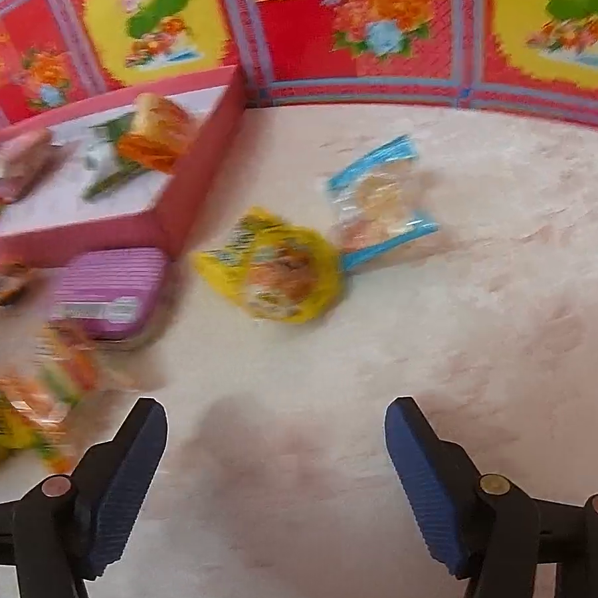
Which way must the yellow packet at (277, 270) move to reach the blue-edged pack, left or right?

Right.

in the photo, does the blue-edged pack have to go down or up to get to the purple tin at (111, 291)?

Down.

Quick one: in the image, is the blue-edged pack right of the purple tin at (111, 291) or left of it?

Right.

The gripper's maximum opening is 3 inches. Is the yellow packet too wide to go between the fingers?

No.

